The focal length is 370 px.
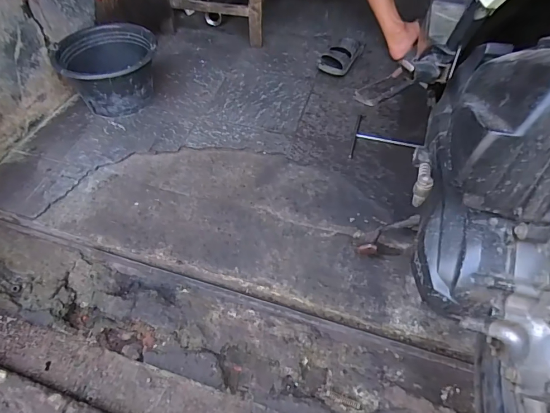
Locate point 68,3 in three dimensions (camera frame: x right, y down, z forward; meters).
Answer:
(-0.620, -0.608, 1.059)

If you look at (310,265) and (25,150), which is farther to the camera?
(25,150)

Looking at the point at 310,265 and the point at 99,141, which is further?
the point at 99,141

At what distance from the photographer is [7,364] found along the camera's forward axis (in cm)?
74.9

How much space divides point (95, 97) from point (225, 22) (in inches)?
28.12

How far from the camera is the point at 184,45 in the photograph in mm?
1386

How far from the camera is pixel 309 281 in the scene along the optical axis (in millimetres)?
818

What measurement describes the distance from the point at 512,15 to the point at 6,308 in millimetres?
1105

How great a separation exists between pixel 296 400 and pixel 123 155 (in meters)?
0.751

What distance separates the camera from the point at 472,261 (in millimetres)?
443

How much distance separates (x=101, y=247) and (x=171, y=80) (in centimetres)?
65.5

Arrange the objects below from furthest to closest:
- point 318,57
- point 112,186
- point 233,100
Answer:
point 318,57
point 233,100
point 112,186

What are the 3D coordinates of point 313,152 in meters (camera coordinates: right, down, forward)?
(0.103, -0.149, 1.043)

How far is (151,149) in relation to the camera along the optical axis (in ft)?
3.362

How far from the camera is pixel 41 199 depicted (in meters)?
0.910

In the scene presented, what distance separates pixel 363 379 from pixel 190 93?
95.3cm

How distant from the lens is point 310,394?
2.330 feet

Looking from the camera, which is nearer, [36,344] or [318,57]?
[36,344]

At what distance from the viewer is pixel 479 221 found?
462mm

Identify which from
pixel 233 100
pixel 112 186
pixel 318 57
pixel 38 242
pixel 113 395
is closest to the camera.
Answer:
pixel 113 395

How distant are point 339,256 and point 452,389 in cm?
31.9

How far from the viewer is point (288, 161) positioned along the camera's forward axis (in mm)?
1023

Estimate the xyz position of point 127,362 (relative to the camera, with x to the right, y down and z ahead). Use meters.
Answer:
(-0.312, 0.329, 0.763)
